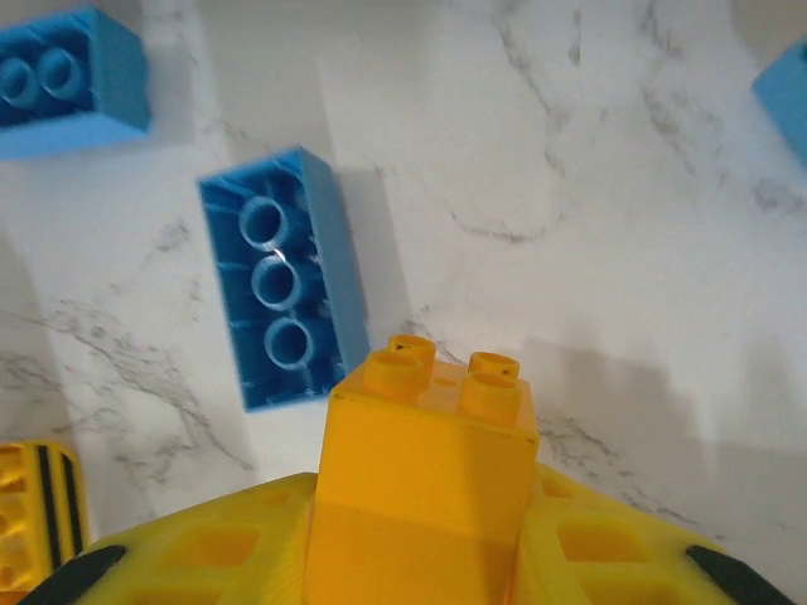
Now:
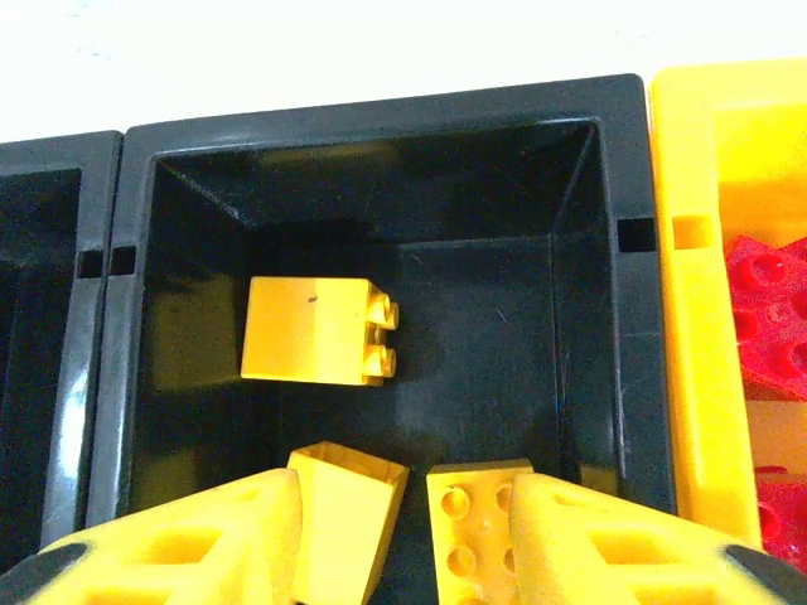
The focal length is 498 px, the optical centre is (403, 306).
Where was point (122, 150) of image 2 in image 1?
out of view
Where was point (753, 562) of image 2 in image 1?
on the gripper
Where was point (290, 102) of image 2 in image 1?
out of view
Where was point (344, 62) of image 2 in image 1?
out of view
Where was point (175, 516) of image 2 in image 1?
on the gripper
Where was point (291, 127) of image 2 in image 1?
out of view
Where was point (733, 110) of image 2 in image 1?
out of view
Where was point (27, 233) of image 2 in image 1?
out of view
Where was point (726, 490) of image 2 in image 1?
out of view
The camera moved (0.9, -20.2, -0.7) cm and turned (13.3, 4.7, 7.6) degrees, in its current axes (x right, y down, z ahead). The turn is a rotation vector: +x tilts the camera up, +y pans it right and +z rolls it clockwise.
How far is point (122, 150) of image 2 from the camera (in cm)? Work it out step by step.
Match in image 1: out of view, so can't triangulate
Depth ≈ 12.3 cm
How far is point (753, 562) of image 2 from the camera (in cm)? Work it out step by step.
Match in image 1: it moves with the camera, so can't triangulate
Depth ≈ 6.0 cm
